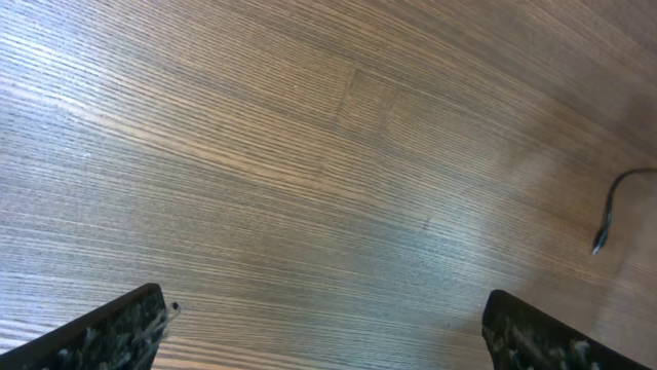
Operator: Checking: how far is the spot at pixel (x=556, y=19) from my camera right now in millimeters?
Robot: 298 millimeters
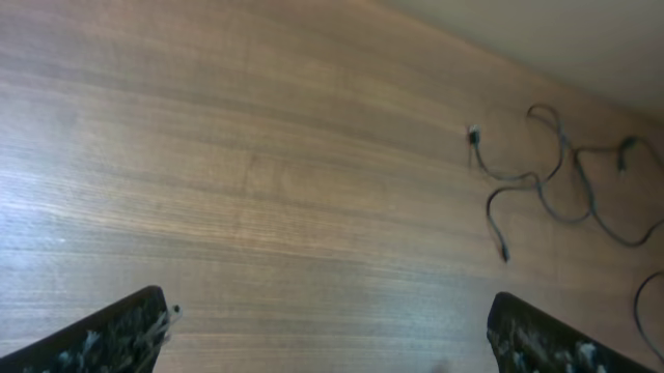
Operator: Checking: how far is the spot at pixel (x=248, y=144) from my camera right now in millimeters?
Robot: 368 millimeters
